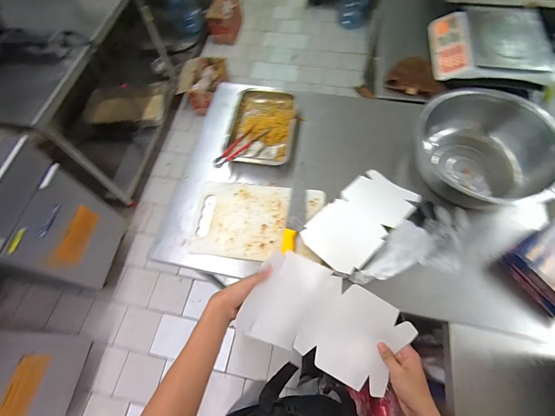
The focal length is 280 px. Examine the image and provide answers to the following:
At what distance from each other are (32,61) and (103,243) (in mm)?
891

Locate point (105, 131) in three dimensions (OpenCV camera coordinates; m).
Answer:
(-1.300, -0.578, 2.136)

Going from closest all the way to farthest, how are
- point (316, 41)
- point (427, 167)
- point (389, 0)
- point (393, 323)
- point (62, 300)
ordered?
point (393, 323)
point (427, 167)
point (389, 0)
point (62, 300)
point (316, 41)

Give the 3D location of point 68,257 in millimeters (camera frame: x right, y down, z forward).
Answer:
(-927, 222, 1254)

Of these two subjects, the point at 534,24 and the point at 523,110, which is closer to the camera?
the point at 523,110

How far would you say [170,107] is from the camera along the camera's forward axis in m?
2.203

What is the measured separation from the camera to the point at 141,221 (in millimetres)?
1870

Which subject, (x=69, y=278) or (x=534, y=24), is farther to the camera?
(x=69, y=278)

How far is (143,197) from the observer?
1913 millimetres

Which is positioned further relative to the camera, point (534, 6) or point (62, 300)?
point (62, 300)

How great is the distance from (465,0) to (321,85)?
4.190 feet

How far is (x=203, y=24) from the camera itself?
2.447 m

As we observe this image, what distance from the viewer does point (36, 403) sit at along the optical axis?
3.905ft

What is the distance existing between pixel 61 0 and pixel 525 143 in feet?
6.890

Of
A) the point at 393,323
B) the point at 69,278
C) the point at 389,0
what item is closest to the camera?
the point at 393,323

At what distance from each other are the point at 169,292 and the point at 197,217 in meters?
0.973

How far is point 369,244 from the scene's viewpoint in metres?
0.736

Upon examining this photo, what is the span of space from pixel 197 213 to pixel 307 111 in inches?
19.61

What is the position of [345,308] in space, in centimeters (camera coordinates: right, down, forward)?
(13.5, 19.9, 56.0)

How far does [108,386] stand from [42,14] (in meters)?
1.848

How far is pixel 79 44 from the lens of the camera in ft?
4.129

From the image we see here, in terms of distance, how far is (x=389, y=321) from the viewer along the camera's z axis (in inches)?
20.97

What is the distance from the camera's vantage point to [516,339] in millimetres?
650
